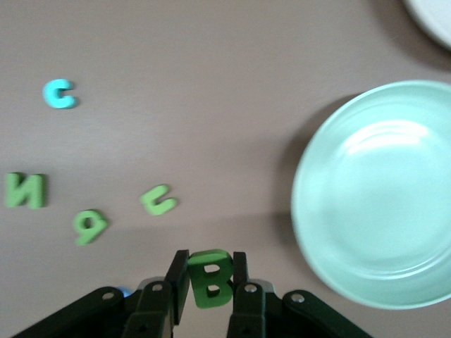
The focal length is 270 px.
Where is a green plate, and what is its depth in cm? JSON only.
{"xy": [371, 198], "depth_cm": 25.2}
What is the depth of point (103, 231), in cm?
25.6
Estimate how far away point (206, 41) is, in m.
0.241
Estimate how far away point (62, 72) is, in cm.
24.0
